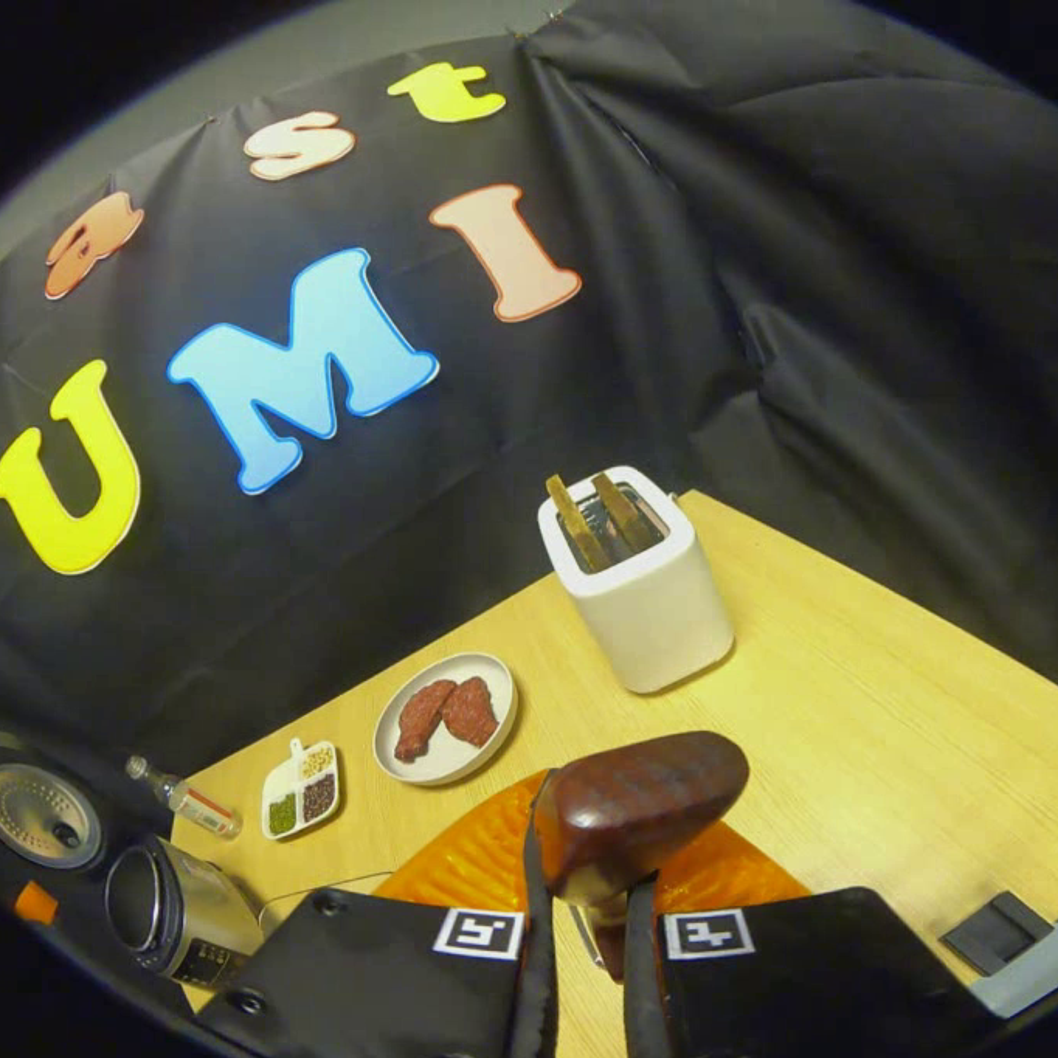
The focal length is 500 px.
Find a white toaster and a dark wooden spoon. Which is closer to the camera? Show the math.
White toaster: pixel (636, 596), depth ≈ 38.8 cm
Dark wooden spoon: pixel (635, 795), depth ≈ 6.9 cm
Depths: 6.9 < 38.8
Closer: dark wooden spoon
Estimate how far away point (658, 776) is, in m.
0.072
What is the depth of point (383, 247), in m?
0.562
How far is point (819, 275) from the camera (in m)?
0.613
